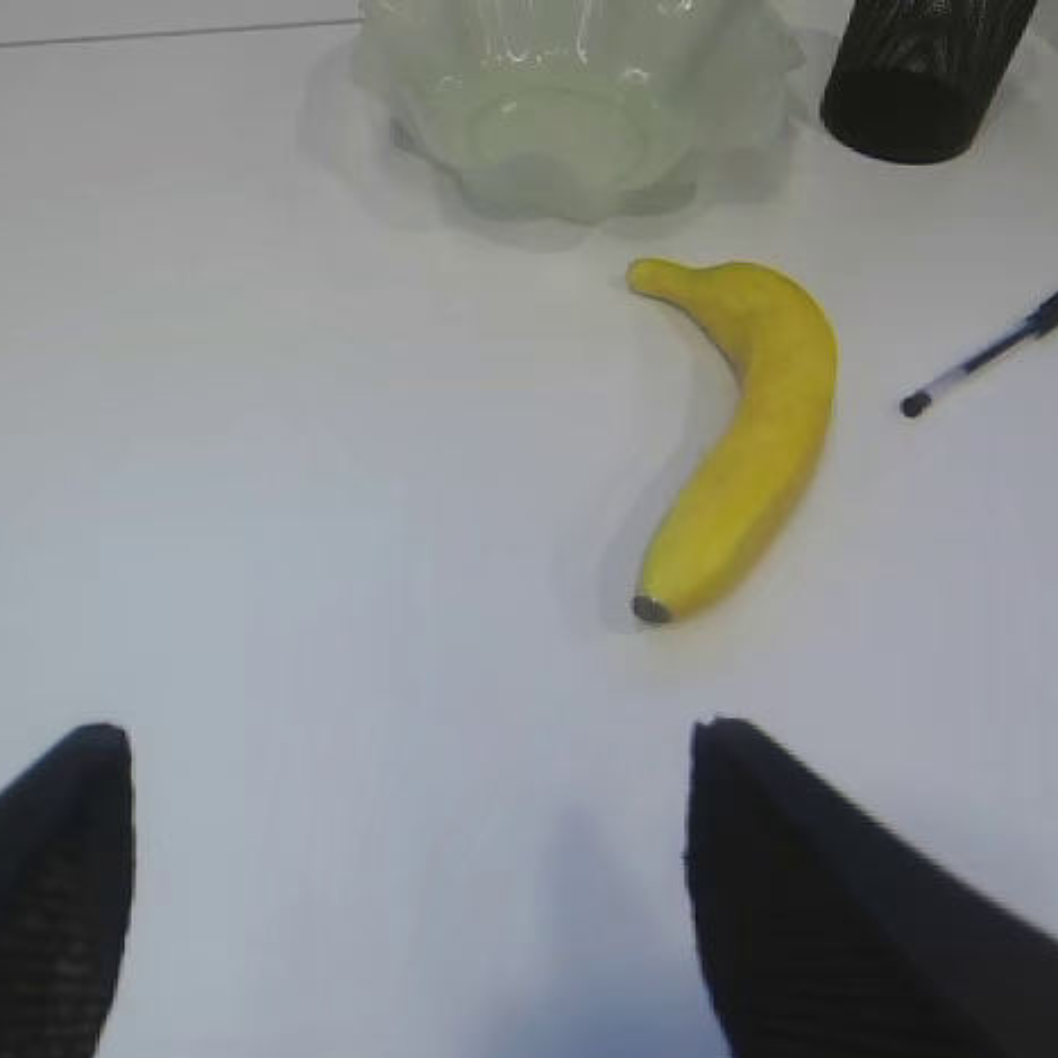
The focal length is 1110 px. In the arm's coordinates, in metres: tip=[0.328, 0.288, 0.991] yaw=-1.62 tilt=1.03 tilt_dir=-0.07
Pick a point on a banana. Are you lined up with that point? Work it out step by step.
Banana: pixel (744, 445)
Where the gripper would land if it went straight down: below the image
Offset right in the image ≈ 0.133 m
Offset up in the image ≈ 0.224 m
Image right, in the arm's axes = (cos(yaw), sin(yaw)) = (cos(-1.62), sin(-1.62)) = (-0.049, -0.999)
Image up, in the arm's axes = (-sin(yaw), cos(yaw)) = (0.999, -0.049)
Move = offset right × image right + offset up × image up = 0.133 × (-0.049, -0.999) + 0.224 × (0.999, -0.049) = (0.217, -0.144) m
Goal = tip + move = (0.328, 0.288) + (0.217, -0.144) = (0.545, 0.144) m
Distance to move = √(0.217² + (-0.144)²) = 0.260 m
Lined up (within 0.02 m)? 0.260 ≥ 0.02, so no
